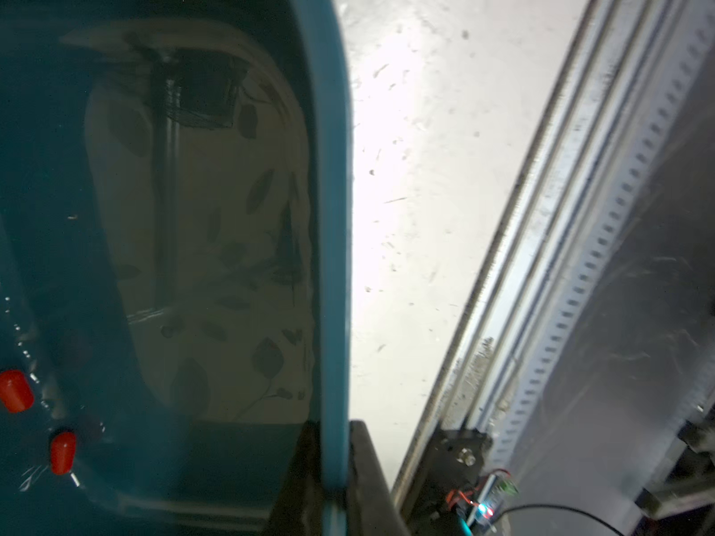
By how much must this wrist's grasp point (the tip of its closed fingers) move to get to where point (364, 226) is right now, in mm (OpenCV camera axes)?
(12, -74, 86)

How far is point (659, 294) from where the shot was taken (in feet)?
1.10

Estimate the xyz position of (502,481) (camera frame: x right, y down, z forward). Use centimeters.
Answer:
(13.0, 18.2, 28.5)

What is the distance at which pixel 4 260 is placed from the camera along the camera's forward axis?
11.1 centimetres

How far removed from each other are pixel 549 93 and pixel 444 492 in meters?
0.30

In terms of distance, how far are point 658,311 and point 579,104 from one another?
257mm

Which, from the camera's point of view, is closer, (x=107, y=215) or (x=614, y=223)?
(x=107, y=215)

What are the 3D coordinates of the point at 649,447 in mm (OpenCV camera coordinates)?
(410, 238, 459)

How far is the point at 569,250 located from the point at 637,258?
0.10 metres

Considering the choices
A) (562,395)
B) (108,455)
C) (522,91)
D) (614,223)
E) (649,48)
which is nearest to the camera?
(108,455)

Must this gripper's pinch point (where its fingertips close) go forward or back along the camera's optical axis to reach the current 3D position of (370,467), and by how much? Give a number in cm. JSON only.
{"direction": "back", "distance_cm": 2.1}

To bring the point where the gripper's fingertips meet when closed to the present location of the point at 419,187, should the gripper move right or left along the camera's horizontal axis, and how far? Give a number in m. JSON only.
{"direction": "right", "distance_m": 0.046}

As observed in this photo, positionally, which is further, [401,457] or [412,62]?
[401,457]

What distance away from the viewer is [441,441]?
0.26 m

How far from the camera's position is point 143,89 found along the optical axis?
4.22 inches

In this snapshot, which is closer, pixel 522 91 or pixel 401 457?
pixel 522 91

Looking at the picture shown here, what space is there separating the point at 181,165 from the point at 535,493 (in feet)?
1.53

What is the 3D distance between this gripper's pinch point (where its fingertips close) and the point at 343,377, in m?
0.04

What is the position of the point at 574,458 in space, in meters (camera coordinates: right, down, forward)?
(0.254, 0.210, 0.377)

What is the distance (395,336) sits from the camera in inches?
8.62

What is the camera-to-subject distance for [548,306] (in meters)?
0.27

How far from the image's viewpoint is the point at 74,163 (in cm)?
10.8

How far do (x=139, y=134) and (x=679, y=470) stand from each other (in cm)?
83.4

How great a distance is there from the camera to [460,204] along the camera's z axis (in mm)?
206

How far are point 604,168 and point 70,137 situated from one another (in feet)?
1.08

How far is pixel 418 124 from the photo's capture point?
175mm

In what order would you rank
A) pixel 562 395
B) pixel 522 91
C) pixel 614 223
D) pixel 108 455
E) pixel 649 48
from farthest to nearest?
1. pixel 562 395
2. pixel 614 223
3. pixel 649 48
4. pixel 522 91
5. pixel 108 455
